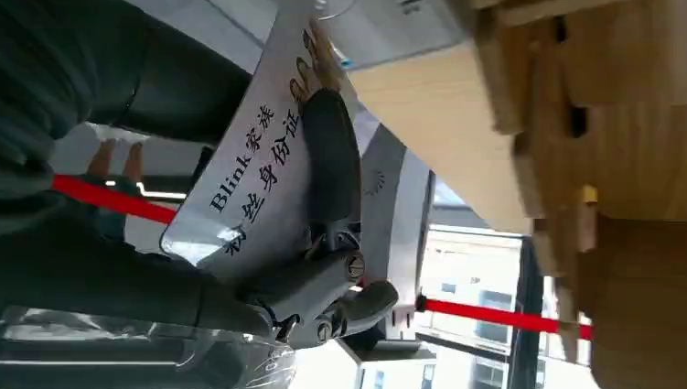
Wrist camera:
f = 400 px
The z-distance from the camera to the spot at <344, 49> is 16.7 centimeters.
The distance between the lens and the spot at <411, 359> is 119.7 centimeters.
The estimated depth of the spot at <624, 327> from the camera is 13.9 centimeters.
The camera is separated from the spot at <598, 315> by 14.4 centimeters.
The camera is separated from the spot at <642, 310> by 13.8 centimeters.
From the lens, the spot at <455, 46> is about 15.3 centimeters away.
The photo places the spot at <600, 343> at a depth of 14.1 centimeters.
